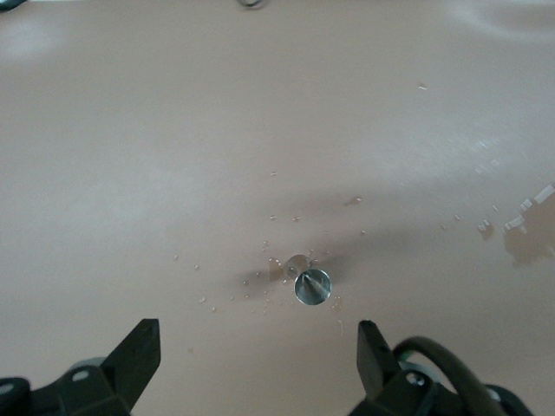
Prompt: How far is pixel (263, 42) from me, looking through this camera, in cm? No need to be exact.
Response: 52 centimeters.

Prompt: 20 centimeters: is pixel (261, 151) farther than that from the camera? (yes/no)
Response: Yes.

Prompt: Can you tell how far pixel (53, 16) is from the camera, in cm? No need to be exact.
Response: 49 centimeters.

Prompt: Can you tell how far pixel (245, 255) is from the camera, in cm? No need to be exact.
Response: 53 centimeters.

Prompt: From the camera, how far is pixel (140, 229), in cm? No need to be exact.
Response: 52 centimeters.

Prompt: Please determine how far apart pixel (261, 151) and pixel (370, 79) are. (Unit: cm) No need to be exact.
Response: 21 centimeters.

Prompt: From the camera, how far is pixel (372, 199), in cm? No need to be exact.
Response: 55 centimeters.

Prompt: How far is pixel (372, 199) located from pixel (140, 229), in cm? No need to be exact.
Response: 37 centimeters.

